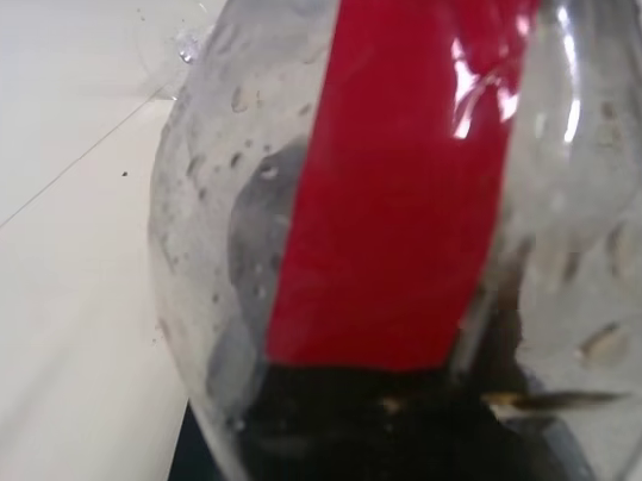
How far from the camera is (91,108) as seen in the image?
287mm

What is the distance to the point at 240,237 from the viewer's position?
11.7cm

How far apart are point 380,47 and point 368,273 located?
0.118ft

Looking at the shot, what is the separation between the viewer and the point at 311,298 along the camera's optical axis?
0.075 meters

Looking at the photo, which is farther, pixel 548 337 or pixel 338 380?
pixel 548 337

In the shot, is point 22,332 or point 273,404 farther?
point 22,332

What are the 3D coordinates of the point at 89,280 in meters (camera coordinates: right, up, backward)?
(-0.091, -0.016, -0.182)

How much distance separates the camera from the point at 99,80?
1.040ft

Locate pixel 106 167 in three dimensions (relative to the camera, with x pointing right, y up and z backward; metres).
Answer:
(-0.112, 0.038, -0.241)

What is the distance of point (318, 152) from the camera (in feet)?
0.247

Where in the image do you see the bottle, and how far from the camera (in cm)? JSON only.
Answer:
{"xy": [427, 245], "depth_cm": 7.5}

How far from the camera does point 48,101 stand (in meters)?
0.293

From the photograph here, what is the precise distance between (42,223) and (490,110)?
0.200m

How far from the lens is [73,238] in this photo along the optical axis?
0.657 feet

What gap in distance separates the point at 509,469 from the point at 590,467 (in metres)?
0.041

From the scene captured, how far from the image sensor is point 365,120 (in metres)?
0.074

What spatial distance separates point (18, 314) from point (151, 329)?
5.2cm

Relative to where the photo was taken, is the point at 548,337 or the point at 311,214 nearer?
the point at 311,214
